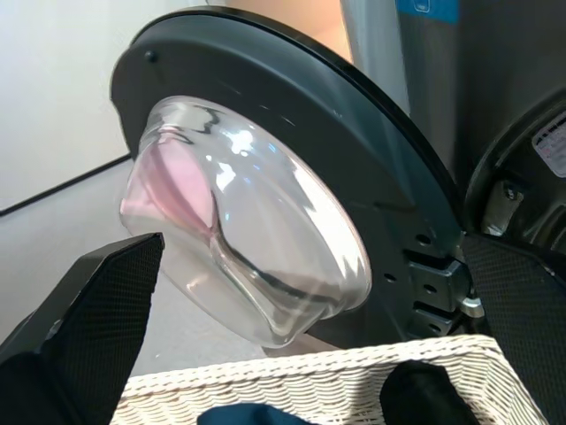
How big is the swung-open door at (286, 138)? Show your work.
Physical size ≈ 25.2 cm
Opposite edges: (277, 24), (302, 330)
Size in pixels = √((302 − 277)² + (330 − 24)²) = 307 px
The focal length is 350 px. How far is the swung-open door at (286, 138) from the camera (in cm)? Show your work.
Depth = focal length × physical size ÷ size in pixels = 350 × 25.2 ÷ 307 = 28.7 cm
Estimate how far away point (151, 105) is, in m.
0.34
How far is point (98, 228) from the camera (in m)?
1.40
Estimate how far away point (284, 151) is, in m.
0.26
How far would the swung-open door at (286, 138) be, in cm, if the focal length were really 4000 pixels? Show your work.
Depth = focal length × physical size ÷ size in pixels = 4000 × 25.2 ÷ 307 = 328.3 cm
